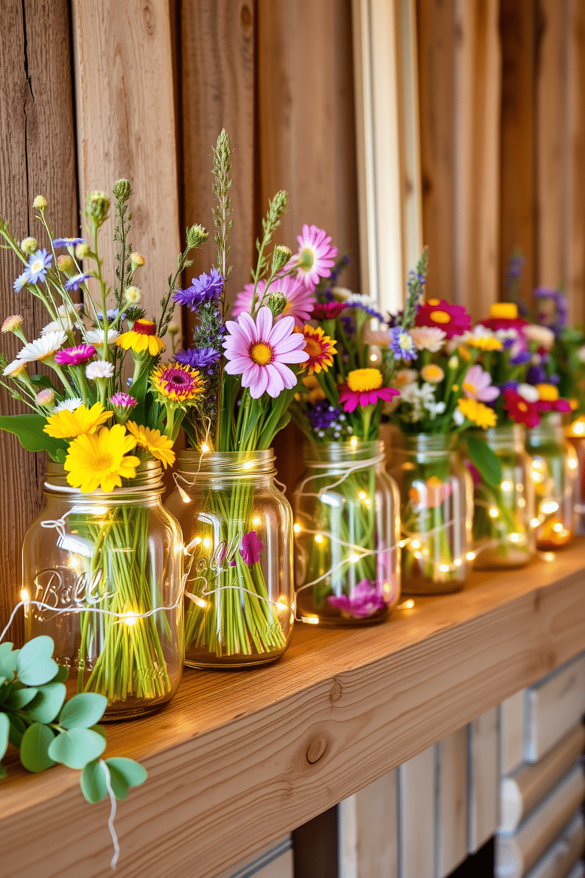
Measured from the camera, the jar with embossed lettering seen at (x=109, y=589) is 25.2 inches away.
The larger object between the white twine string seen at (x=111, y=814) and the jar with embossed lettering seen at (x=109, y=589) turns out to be the jar with embossed lettering.
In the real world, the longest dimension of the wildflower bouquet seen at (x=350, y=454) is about 10.5 inches.
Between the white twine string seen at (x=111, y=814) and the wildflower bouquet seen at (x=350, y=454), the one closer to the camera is the white twine string.
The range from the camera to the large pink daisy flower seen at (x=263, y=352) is 27.1 inches.
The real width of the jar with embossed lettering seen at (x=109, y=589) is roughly 3.6 inches.
